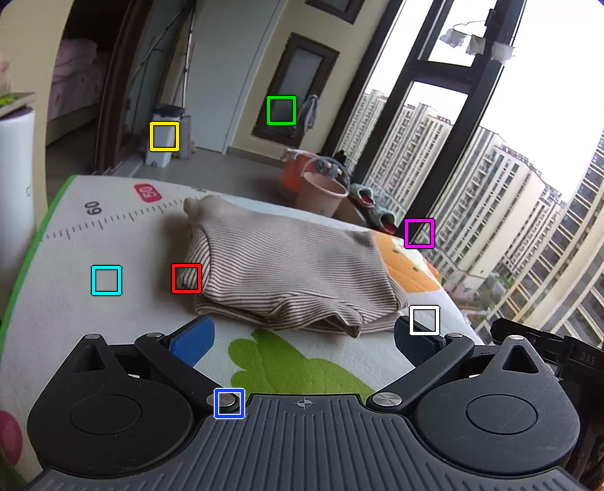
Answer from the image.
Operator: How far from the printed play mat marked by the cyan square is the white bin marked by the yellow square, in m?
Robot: 1.608
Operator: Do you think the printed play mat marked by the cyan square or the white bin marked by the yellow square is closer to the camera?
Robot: printed play mat
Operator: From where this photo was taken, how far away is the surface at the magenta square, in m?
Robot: 1.340
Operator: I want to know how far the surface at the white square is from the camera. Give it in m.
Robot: 0.425
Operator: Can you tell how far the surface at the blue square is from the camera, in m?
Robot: 0.060
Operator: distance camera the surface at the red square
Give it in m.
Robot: 0.270
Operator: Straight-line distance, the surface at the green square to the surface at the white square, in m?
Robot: 2.210
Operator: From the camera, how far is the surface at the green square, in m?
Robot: 2.176
